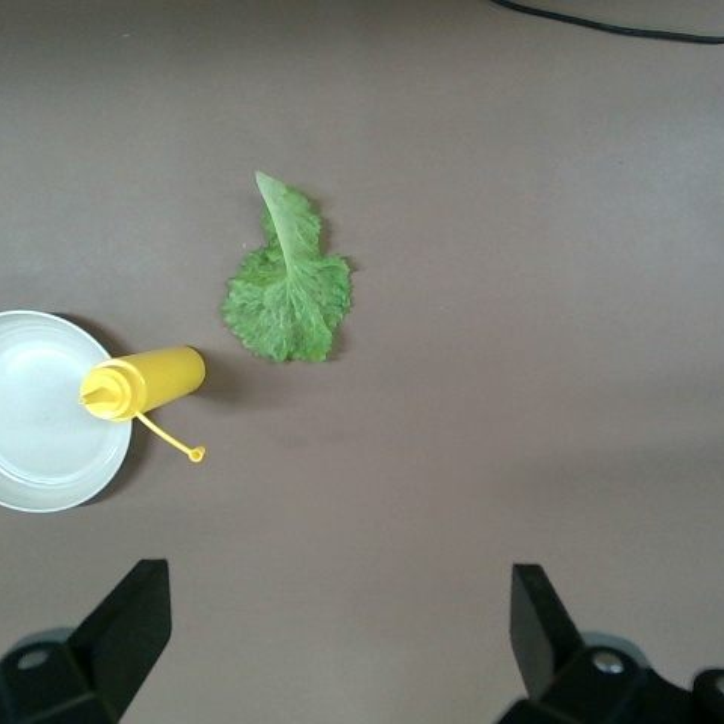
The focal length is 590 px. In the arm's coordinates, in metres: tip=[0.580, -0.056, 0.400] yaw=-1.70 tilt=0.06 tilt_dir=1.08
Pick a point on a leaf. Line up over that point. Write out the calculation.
Leaf: pixel (287, 300)
Going straight down, the gripper lands at: (390, 386)
Offset right in the image ≈ -0.094 m
Offset up in the image ≈ 0.083 m
Image right, in the arm's axes = (cos(yaw), sin(yaw)) = (cos(-1.70), sin(-1.70)) = (-0.129, -0.992)
Image up, in the arm's axes = (-sin(yaw), cos(yaw)) = (0.992, -0.129)
Move = offset right × image right + offset up × image up = -0.094 × (-0.129, -0.992) + 0.083 × (0.992, -0.129) = (0.094, 0.083) m
Target = tip + move = (0.580, -0.056) + (0.094, 0.083) = (0.674, 0.027) m
Distance to move = √(0.094² + 0.083²) = 0.125 m
Lined up before moving (within 0.02 m)? 0.125 ≥ 0.02, so no
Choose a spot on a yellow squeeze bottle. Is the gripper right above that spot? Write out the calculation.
Yellow squeeze bottle: pixel (124, 388)
Going straight down, the gripper lands at: (390, 386)
Offset right in the image ≈ -0.187 m
Offset up in the image ≈ 0.019 m
Image right, in the arm's axes = (cos(yaw), sin(yaw)) = (cos(-1.70), sin(-1.70)) = (-0.129, -0.992)
Image up, in the arm's axes = (-sin(yaw), cos(yaw)) = (0.992, -0.129)
Move = offset right × image right + offset up × image up = -0.187 × (-0.129, -0.992) + 0.019 × (0.992, -0.129) = (0.043, 0.183) m
Target = tip + move = (0.580, -0.056) + (0.043, 0.183) = (0.623, 0.127) m
Distance to move = √(0.043² + 0.183²) = 0.188 m
Lined up (within 0.02 m)? 0.188 ≥ 0.02, so no
